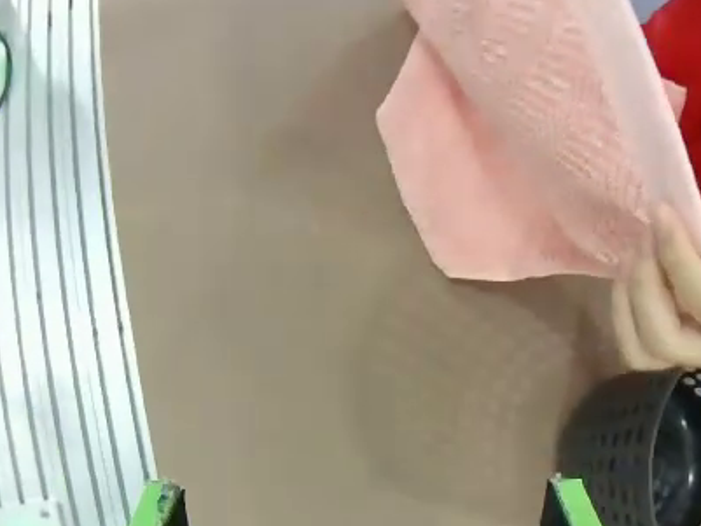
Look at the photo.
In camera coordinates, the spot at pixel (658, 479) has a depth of 0.609 metres.
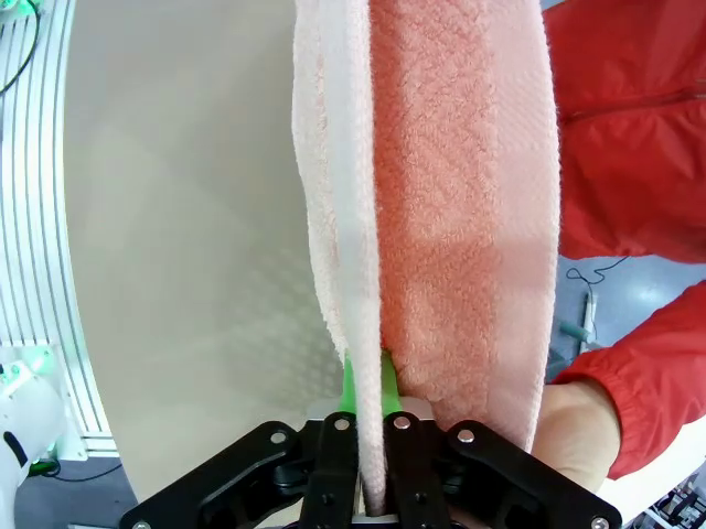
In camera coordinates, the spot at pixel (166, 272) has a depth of 0.454 metres.
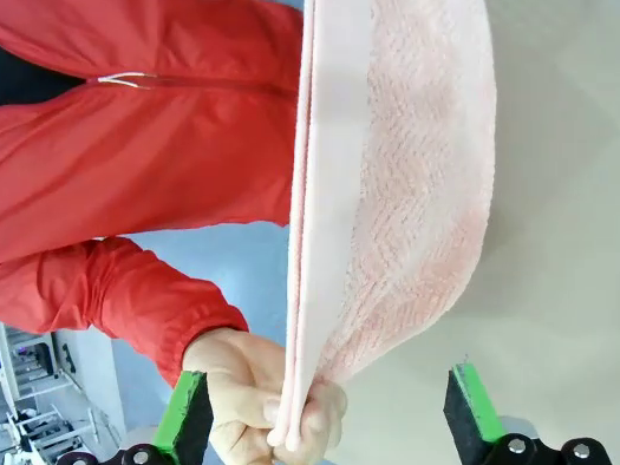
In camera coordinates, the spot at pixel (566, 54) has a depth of 0.448 metres.
